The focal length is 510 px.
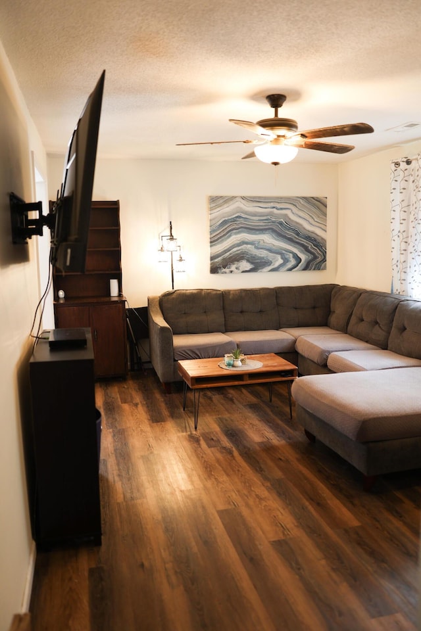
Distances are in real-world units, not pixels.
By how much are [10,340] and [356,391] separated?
2106mm

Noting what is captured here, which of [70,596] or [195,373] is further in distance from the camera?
[195,373]

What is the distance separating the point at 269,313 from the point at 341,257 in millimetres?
1260

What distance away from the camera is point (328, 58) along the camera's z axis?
2568 mm

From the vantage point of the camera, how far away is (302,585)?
7.02ft

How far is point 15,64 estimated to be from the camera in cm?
261

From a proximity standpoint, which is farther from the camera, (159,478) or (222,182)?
(222,182)

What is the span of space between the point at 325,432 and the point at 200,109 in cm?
233

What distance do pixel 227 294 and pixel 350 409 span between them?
2932 mm

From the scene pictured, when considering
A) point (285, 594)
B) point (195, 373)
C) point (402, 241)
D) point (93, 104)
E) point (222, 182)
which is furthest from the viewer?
point (222, 182)

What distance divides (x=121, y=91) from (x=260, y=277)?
335 centimetres

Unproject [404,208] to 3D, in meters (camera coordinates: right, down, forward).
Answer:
(1.84, -1.01, 4.83)

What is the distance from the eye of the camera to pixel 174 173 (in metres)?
5.70

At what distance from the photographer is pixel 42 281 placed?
4062 mm

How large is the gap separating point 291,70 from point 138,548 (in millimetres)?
2563

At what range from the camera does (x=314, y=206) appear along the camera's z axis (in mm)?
6113

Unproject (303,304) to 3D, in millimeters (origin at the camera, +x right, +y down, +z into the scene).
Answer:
(1069, -125, 5848)

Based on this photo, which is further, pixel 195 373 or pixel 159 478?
pixel 195 373

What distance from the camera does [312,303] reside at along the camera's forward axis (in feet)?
19.3

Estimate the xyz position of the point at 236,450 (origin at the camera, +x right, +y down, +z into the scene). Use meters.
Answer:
(0.18, 0.93, 3.52)

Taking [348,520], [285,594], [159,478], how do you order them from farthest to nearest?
[159,478], [348,520], [285,594]

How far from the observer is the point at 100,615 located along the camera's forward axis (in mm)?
1989

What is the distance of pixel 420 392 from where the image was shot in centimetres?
319
